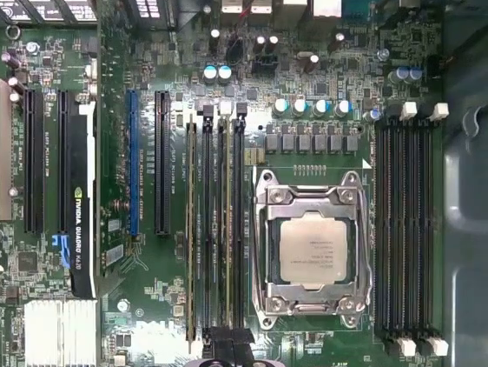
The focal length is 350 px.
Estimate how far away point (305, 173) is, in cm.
22.5
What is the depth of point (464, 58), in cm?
21.0
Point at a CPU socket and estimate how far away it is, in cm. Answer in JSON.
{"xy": [311, 249], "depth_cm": 21.9}
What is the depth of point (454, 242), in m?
0.22
